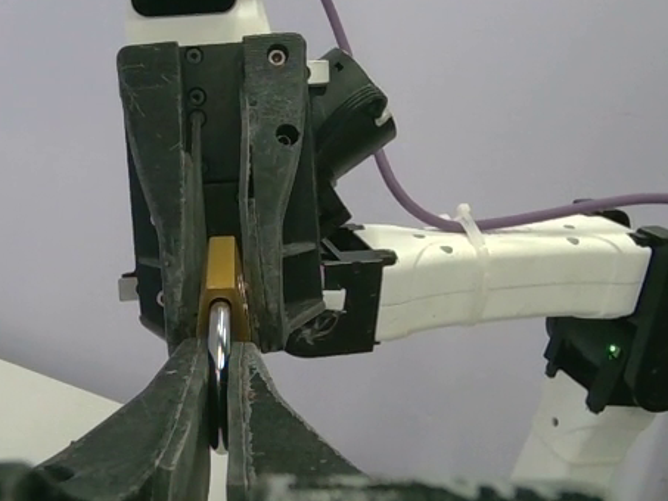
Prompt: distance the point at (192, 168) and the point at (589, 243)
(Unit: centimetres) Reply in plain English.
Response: The direct distance between the point at (192, 168) and the point at (589, 243) works out to 27.6 cm.

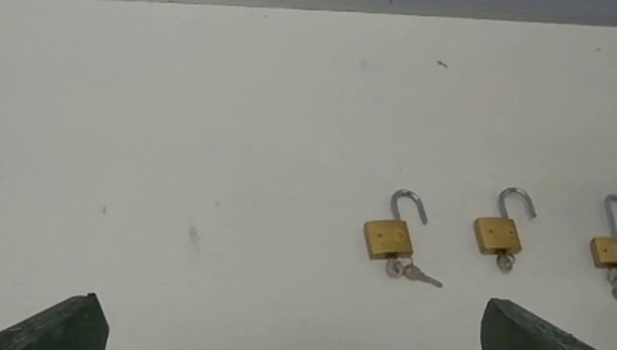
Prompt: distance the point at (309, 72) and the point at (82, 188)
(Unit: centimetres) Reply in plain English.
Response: The direct distance between the point at (309, 72) and the point at (82, 188) works out to 24.5 cm.

